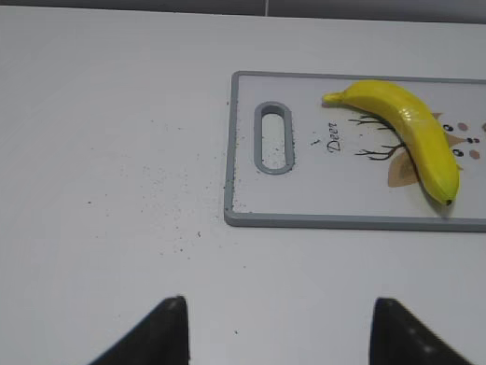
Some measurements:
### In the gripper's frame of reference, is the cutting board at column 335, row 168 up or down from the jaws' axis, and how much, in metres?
0.048 metres down

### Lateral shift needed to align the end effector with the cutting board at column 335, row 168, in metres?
0.059 metres right

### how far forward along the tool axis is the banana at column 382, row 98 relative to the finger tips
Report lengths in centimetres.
39.5 centimetres

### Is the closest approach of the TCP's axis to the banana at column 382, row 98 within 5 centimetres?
no

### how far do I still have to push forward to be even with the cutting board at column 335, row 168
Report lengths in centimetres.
34.3 centimetres

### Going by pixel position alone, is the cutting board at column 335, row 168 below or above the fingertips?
above

